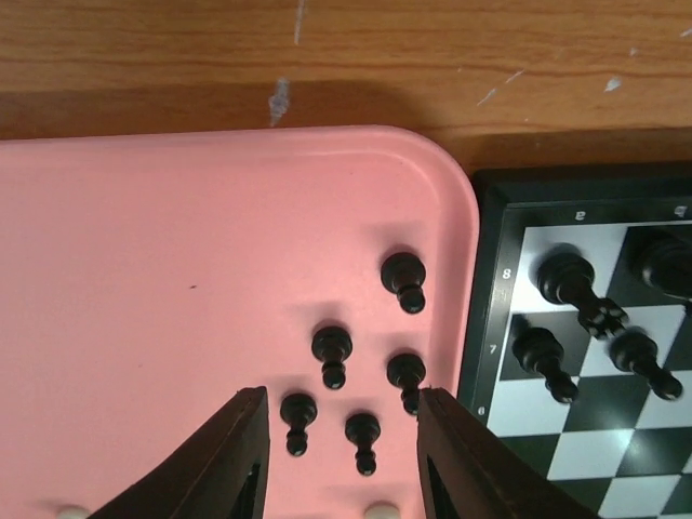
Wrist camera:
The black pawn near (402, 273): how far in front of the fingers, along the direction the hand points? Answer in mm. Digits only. 56
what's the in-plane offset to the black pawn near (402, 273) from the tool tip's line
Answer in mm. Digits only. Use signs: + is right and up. [19, 8]
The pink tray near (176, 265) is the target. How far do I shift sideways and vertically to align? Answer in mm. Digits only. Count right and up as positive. [-58, 9]
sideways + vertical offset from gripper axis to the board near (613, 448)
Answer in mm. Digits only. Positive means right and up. [117, -79]
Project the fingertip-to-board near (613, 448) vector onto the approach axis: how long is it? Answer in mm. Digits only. 60
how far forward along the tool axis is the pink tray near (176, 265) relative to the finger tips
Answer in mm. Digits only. 60
